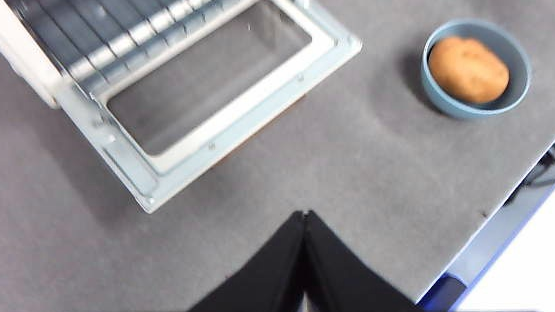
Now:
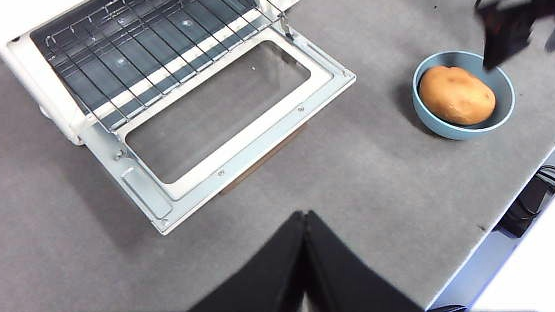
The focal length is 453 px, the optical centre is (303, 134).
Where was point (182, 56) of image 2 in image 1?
[169, 9]
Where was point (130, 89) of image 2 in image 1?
[109, 45]
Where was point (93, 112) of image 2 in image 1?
[68, 71]
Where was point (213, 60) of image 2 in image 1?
[203, 16]
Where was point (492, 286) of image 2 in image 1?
[491, 273]
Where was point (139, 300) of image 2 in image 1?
[122, 278]
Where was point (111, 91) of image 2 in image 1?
[88, 47]
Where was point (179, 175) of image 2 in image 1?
[166, 147]
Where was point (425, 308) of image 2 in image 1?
[421, 296]
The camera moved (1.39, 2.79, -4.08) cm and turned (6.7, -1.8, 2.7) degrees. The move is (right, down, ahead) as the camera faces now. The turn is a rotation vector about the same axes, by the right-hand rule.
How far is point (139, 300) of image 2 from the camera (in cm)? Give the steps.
In image 1: (122, 278)
Lens distortion: small
Corrected for the turn = (122, 278) rotated by (-6.7, 1.8, -2.7) degrees = (139, 345)
Parallax in y = 345 - 300 = 45 px
Pixels from centre = 345 - 134 = 211 px
Depth = (focal length · move down - pixels from centre · move ahead) / parallax = (453 · 2.79 - 211 · (-4.08)) / 45 = (1263.87 - (-860.88)) / 45 = 2124.75 / 45 = 47.2 cm
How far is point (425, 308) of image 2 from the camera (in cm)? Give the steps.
In image 1: (421, 296)
Lens distortion: small
Corrected for the turn = (421, 296) rotated by (-6.7, 1.8, -2.7) degrees = (452, 354)
Parallax in y = 354 - 308 = 46 px
Pixels from centre = 354 - 134 = 220 px
Depth = (focal length · move down - pixels from centre · move ahead) / parallax = (453 · 2.79 - 220 · (-4.08)) / 46 = (1263.87 - (-897.6)) / 46 = 2161.47 / 46 = 47.0 cm
